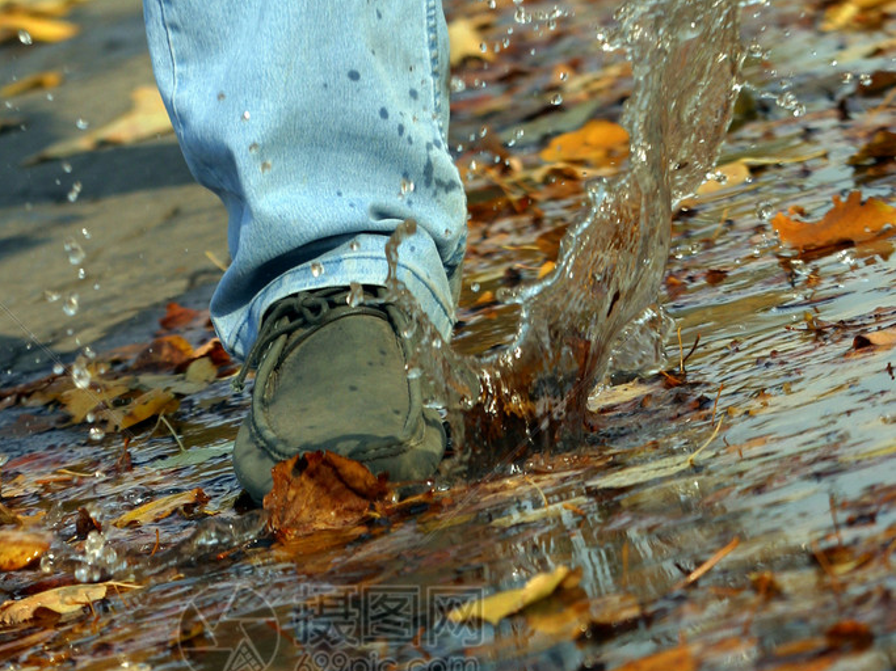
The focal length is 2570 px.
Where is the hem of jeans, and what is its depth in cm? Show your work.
Position in the image: (335, 281)
Opposite edges: (217, 317), (446, 281)
Span in pixels = sqrt((446 - 217)^2 + (317 - 281)^2) = 232 px
Actual span: about 13.5 cm
Depth = focal length * actual span / span in pixels = 2570 * 13.5 / 232 = 149.5 cm
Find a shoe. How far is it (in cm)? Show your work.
Position in the image: (335, 391)
Opposite edges: (251, 351), (445, 442)
Span in pixels = sqrt((445 - 251)^2 + (442 - 351)^2) = 214 px
Actual span: about 11.7 cm
Depth = focal length * actual span / span in pixels = 2570 * 11.7 / 214 = 140.5 cm
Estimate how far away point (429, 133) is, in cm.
152.9
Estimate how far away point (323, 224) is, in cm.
147.2
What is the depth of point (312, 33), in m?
1.461
